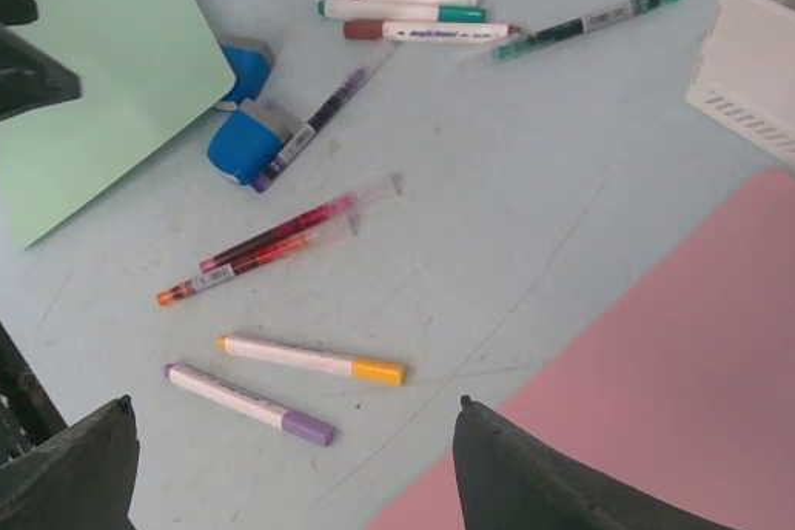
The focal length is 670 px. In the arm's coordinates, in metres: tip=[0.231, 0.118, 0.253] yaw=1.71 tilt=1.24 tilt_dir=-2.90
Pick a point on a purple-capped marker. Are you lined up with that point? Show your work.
Purple-capped marker: at (302, 426)
Going straight down, the gripper lands at: (432, 504)
Offset right in the picture ≈ -0.072 m
Offset up in the picture ≈ 0.047 m
Picture right, in the arm's axes = (cos(yaw), sin(yaw)) = (cos(1.71), sin(1.71)) = (-0.139, 0.990)
Picture up, in the arm's axes = (-sin(yaw), cos(yaw)) = (-0.990, -0.139)
Move = offset right × picture right + offset up × picture up = -0.072 × (-0.139, 0.990) + 0.047 × (-0.990, -0.139) = (-0.037, -0.078) m
New position = tip + move = (0.231, 0.118) + (-0.037, -0.078) = (0.194, 0.040) m
Distance to move = √((-0.037)² + (-0.078)²) = 0.086 m
Lined up (within 0.02 m)? 0.086 ≥ 0.02, so no
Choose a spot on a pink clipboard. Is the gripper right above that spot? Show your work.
Pink clipboard: at (746, 392)
Going straight down, the gripper lands at: (432, 504)
Offset right in the picture ≈ 0.165 m
Offset up in the picture ≈ 0.051 m
Picture right, in the arm's axes = (cos(yaw), sin(yaw)) = (cos(1.71), sin(1.71)) = (-0.139, 0.990)
Picture up, in the arm's axes = (-sin(yaw), cos(yaw)) = (-0.990, -0.139)
Move = offset right × picture right + offset up × picture up = 0.165 × (-0.139, 0.990) + 0.051 × (-0.990, -0.139) = (-0.073, 0.156) m
New position = tip + move = (0.231, 0.118) + (-0.073, 0.156) = (0.158, 0.274) m
Distance to move = √((-0.073)² + 0.156²) = 0.172 m
Lined up (within 0.02 m)? 0.172 ≥ 0.02, so no
